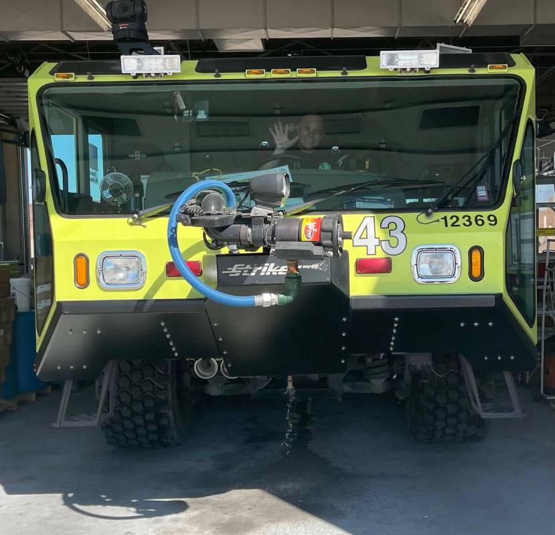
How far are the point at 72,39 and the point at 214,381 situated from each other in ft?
16.1

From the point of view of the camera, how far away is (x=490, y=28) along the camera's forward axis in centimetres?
755

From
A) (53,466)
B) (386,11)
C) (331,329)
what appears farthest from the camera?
(386,11)

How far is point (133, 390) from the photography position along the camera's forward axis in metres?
4.44

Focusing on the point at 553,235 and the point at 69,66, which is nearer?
the point at 69,66

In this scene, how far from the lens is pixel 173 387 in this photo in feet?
14.8

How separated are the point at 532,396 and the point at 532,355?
2.70 metres

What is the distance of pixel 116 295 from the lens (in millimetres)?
3762

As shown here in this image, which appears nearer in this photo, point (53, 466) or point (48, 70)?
point (48, 70)

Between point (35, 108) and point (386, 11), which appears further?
point (386, 11)

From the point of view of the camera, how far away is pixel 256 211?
10.6 feet

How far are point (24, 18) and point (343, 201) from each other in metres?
5.13

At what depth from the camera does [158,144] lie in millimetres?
4027

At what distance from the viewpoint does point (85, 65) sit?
153 inches

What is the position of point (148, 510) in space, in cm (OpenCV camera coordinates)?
(-75, 141, 390)

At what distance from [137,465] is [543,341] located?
358 cm

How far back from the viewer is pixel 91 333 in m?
3.79

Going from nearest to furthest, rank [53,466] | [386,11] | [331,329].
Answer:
[331,329] < [53,466] < [386,11]

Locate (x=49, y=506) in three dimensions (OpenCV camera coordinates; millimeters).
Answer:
(-1365, 1429, 4016)

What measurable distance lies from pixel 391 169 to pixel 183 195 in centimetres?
133

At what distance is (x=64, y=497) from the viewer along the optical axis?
4.15 metres

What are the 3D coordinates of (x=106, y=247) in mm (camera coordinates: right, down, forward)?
(-959, -113, 3773)

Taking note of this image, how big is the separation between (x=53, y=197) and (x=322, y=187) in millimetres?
1567
